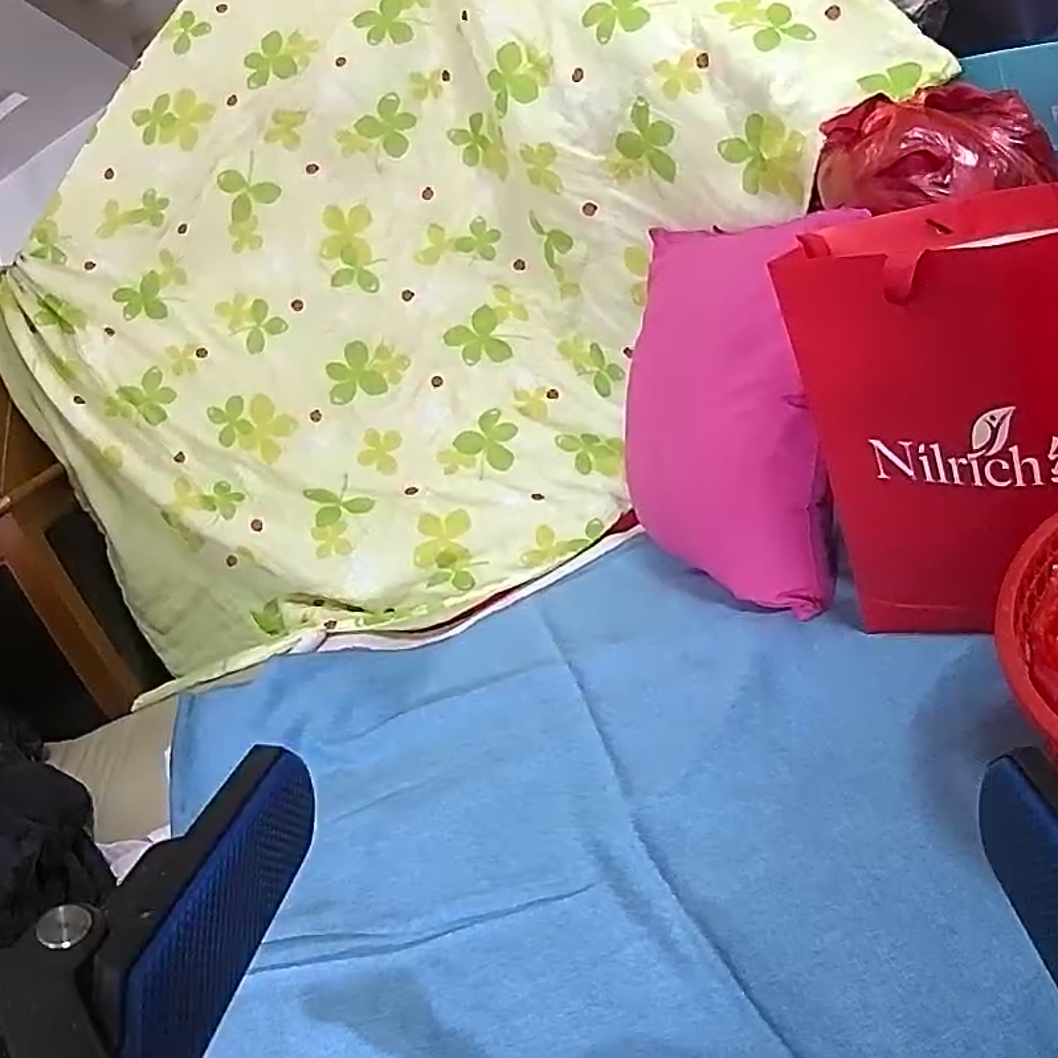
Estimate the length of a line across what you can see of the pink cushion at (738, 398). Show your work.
Physical size ≈ 36.7 cm
Opposite edges: (721, 585), (754, 230)
Size in the image = √((754 − 721)² + (585 − 230)²) = 357 px
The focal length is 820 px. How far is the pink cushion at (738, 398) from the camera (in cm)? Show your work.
Depth = focal length × physical size ÷ size in the image = 820 × 36.7 ÷ 357 = 84.3 cm
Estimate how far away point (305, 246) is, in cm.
118.5
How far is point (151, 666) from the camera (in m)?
1.250
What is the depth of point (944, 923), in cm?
43.5
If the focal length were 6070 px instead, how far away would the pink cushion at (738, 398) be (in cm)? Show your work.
Depth = focal length × physical size ÷ size in the image = 6070 × 36.7 ÷ 357 = 624.0 cm
